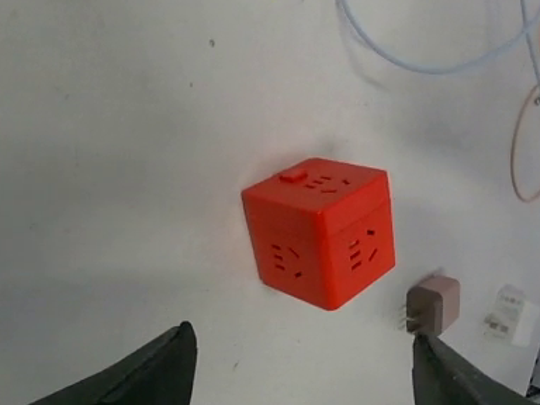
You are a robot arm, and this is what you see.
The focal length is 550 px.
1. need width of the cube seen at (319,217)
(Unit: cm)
7.9 centimetres.
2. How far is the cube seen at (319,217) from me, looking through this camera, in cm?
26.3 centimetres.
